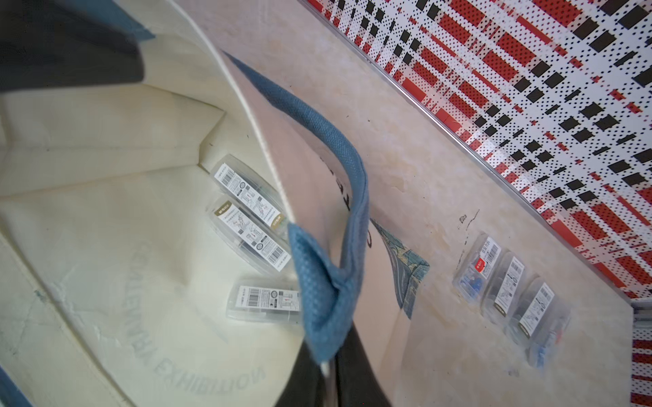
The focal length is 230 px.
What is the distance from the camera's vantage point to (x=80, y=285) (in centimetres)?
23.5

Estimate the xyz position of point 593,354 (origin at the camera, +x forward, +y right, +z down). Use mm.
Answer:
(412, 482, 260)

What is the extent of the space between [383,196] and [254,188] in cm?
24.1

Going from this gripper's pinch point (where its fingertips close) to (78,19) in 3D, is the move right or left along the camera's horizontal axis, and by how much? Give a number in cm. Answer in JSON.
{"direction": "left", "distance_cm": 6.6}

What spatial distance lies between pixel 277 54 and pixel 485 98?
477 mm

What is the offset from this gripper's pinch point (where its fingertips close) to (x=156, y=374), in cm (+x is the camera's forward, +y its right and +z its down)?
(13.5, -17.3, 11.4)

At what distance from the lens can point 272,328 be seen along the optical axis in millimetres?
272

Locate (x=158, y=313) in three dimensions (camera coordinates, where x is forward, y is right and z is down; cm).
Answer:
(25.3, -18.8, 11.7)

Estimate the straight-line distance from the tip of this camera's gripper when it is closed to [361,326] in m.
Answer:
0.054

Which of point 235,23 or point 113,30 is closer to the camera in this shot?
point 113,30

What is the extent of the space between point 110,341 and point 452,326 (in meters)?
0.441

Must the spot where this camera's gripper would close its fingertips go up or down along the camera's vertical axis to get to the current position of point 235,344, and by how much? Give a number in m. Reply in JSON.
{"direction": "down", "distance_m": 0.103}

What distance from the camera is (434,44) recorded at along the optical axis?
49.9 cm

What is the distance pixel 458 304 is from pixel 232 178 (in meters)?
0.405

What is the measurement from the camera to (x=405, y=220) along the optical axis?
1.402 feet

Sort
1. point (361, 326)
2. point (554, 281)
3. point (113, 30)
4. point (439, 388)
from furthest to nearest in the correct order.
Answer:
point (554, 281)
point (439, 388)
point (361, 326)
point (113, 30)

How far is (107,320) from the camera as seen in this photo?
23.5 cm

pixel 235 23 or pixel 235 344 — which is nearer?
pixel 235 344

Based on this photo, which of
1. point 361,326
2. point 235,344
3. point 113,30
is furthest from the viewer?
point 235,344

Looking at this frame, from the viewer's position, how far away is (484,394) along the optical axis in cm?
33.0

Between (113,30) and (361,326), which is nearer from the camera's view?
(113,30)

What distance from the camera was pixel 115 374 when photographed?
0.730 feet

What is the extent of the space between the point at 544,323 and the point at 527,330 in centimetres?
4.5

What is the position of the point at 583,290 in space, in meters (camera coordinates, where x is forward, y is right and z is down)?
(0.482, 0.544, 0.178)

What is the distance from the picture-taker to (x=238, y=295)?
0.924 feet

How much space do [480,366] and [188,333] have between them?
0.409 metres

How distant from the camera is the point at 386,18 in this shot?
1.751 feet
